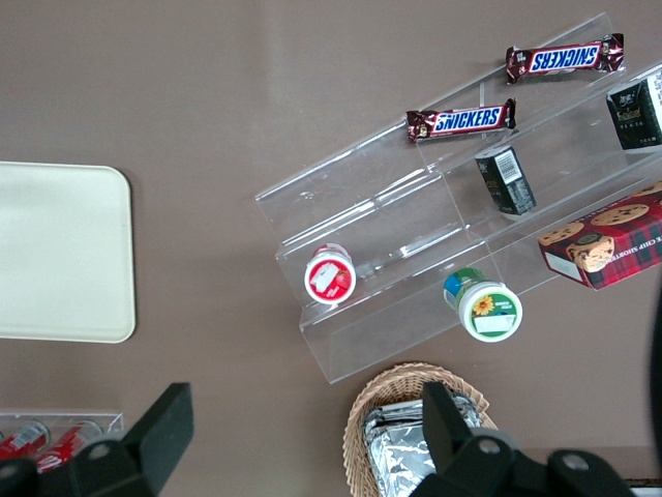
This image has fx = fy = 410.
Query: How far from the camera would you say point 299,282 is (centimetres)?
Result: 56.6 cm.
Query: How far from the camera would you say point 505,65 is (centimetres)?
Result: 51.9 cm.
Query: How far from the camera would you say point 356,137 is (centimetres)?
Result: 54.2 cm.
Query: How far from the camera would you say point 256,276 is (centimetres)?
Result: 58.3 cm.
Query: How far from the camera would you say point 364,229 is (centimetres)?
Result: 56.5 cm.
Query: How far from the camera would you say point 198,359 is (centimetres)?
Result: 60.7 cm.
